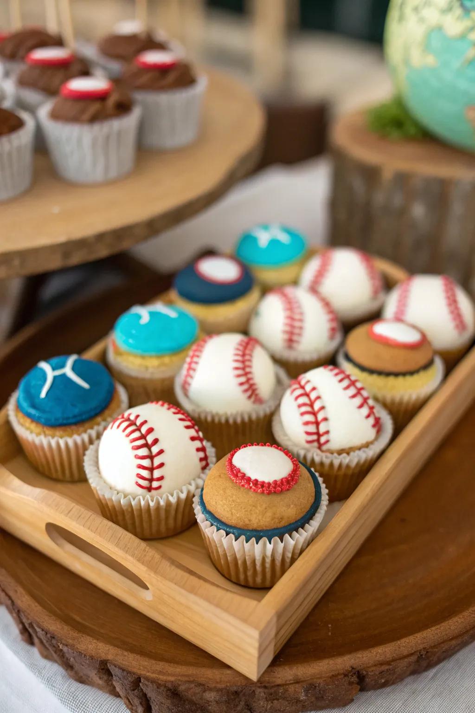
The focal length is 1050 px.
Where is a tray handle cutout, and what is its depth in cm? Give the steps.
Pixel: (98, 559)
Endpoints: (45, 525), (150, 594)
Size in pixels = sqrt((150 - 45)**2 + (594 - 525)**2) = 126 px
True size ~ 7.1 cm
Distance = focal length * true size / size in pixels = 1050 * 7.1 / 126 = 59.2 cm
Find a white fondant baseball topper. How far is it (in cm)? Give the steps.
Pixel: (151, 450)
Endpoints: (99, 461), (203, 440)
Size in pixels = sqrt((203 - 99)**2 + (461 - 440)**2) = 106 px
True size ~ 5.8 cm
Distance = focal length * true size / size in pixels = 1050 * 5.8 / 106 = 57.5 cm
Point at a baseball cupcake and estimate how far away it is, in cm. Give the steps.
Pixel: (259, 513)
Endpoints: (237, 582), (280, 448)
Size in pixels = sqrt((280 - 237)**2 + (582 - 448)**2) = 141 px
True size ~ 7.4 cm
Distance = focal length * true size / size in pixels = 1050 * 7.4 / 141 = 55.1 cm
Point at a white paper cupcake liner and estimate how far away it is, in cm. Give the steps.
Pixel: (259, 553)
Endpoints: (210, 556), (314, 537)
Size in pixels = sqrt((314 - 210)**2 + (556 - 537)**2) = 106 px
True size ~ 5.6 cm
Distance = focal length * true size / size in pixels = 1050 * 5.6 / 106 = 55.5 cm
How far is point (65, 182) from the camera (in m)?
0.754
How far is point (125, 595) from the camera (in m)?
0.569
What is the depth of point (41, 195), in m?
0.728
